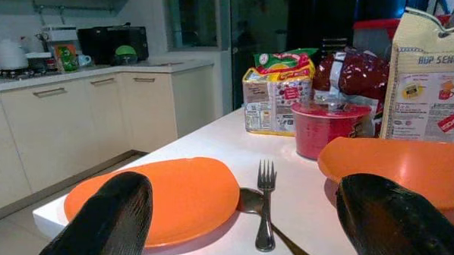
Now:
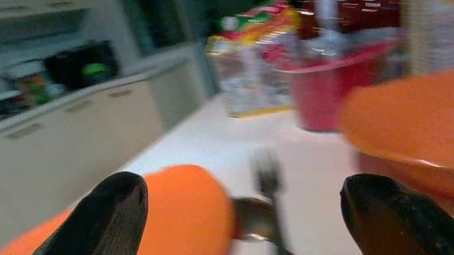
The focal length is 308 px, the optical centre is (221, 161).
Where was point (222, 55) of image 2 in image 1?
[251, 82]
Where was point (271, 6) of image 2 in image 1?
[297, 54]
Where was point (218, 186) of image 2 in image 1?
[232, 177]
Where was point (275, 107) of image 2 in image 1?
[281, 132]
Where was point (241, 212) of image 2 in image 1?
[243, 196]
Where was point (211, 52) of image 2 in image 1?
[244, 79]
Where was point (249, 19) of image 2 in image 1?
[278, 59]
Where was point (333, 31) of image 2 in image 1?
[337, 90]
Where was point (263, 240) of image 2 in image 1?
[256, 214]
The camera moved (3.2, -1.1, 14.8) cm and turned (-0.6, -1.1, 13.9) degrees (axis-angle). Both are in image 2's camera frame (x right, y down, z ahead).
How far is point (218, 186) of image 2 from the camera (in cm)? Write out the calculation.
In image 1: (232, 177)
Lens distortion: small
Corrected for the turn = (232, 177) rotated by (0.6, 1.1, -13.9) degrees = (241, 170)
Parallax in x = 241 - 218 = 23 px
Pixels from centre = 241 - 221 = 20 px
Depth = (focal length * move right - pixels from centre * move ahead) / parallax = (308 * 3.2 - 20 * 14.8) / 23 = (985.6 - 296) / 23 = 689.6 / 23 = 30.0 cm
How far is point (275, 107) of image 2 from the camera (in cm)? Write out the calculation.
In image 1: (281, 132)
Lens distortion: small
Corrected for the turn = (281, 132) rotated by (0.6, 1.1, -13.9) degrees = (278, 114)
Parallax in y = 114 - 107 = 7 px, too small to triangulate
Depth ≈ 50.4 cm
